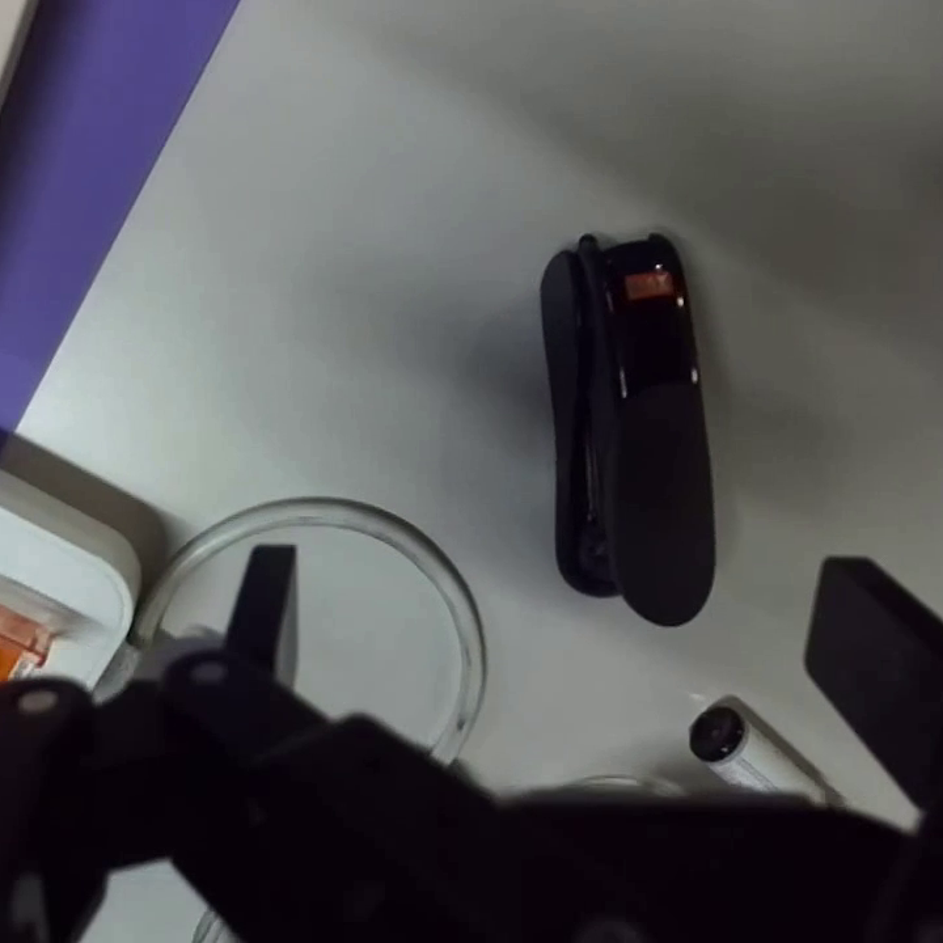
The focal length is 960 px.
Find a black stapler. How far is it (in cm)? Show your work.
Pixel: (633, 462)
Endpoints: (617, 246), (639, 615)
Apparent size = sqrt((639 - 617)^2 + (615 - 246)^2) = 370 px
True size ≈ 12.0 cm
Distance from the camera = focal length * true size / apparent size = 960 * 12.0 / 370 = 31.1 cm
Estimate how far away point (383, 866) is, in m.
0.081
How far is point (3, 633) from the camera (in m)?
0.297
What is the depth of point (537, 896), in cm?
7.3
